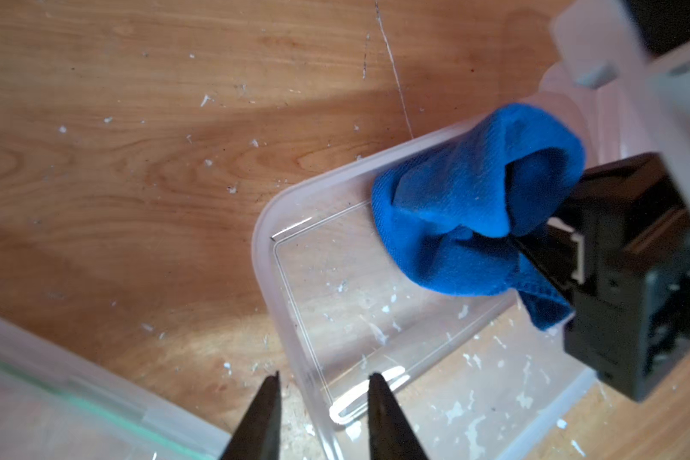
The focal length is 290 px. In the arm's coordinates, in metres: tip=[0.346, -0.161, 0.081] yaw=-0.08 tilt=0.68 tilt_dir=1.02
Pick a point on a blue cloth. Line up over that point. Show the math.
Blue cloth: at (482, 188)
Going straight down, the gripper lands at: (280, 341)
Offset right in the image ≈ 0.070 m
Offset up in the image ≈ 0.068 m
Image right, in the arm's axes = (cos(yaw), sin(yaw)) = (cos(-0.08), sin(-0.08)) = (0.997, -0.080)
Image up, in the arm's axes = (-sin(yaw), cos(yaw)) = (0.080, 0.997)
Move = offset right * image right + offset up * image up = 0.070 * (0.997, -0.080) + 0.068 * (0.080, 0.997) = (0.075, 0.062) m
Goal = tip + move = (0.346, -0.161) + (0.075, 0.062) = (0.421, -0.099) m
Length of the move = sqrt(0.075^2 + 0.062^2) = 0.097 m
Lined up already (within 0.02 m)? 0.097 >= 0.02, so no
